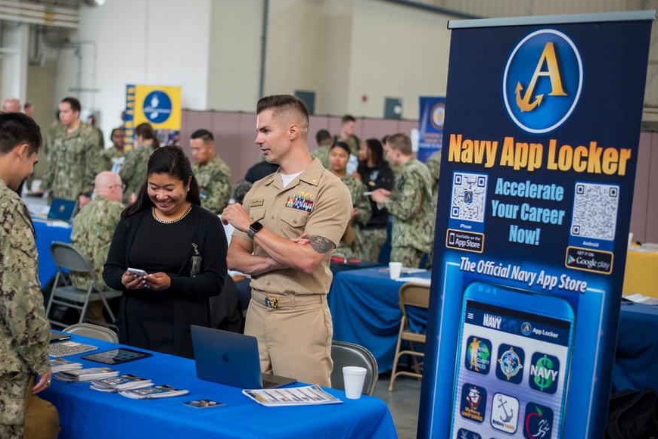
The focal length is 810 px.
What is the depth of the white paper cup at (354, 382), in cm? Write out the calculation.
Opposite edges: (354, 366), (354, 399)
Physical span ~ 9.9 cm
Apparent span = 399 - 366 = 33 px
Depth = focal length * physical span / apparent span = 810 * 9.9 / 33 = 243.0 cm
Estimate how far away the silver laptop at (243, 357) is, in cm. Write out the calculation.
Opposite edges: (195, 361), (295, 380)
Physical span ~ 32.0 cm
Apparent span = sqrt((295 - 195)**2 + (380 - 361)**2) = 102 px
Depth = focal length * physical span / apparent span = 810 * 32.0 / 102 = 254.1 cm
